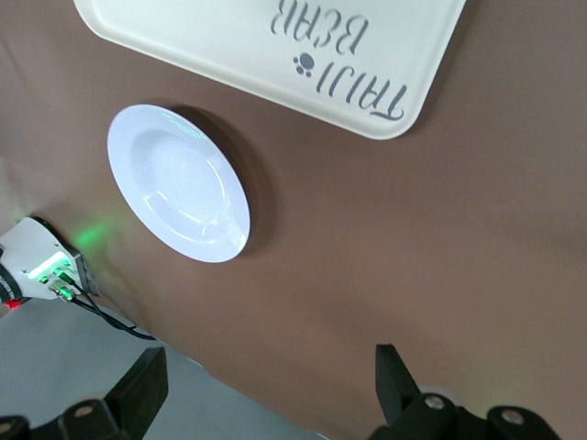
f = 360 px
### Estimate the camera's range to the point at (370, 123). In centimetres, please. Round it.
From the viewpoint of this photo, the point at (370, 123) is 31 cm away.

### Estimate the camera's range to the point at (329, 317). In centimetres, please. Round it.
From the viewpoint of this photo, the point at (329, 317) is 50 cm away.

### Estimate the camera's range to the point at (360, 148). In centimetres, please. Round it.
From the viewpoint of this photo, the point at (360, 148) is 33 cm away.

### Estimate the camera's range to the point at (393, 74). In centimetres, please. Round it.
From the viewpoint of this photo, the point at (393, 74) is 28 cm away.

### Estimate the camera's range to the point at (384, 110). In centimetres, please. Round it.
From the viewpoint of this photo, the point at (384, 110) is 30 cm away.

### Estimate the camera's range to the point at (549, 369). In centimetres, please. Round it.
From the viewpoint of this photo, the point at (549, 369) is 37 cm away.

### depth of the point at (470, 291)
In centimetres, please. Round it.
The point at (470, 291) lies at roughly 36 cm from the camera.

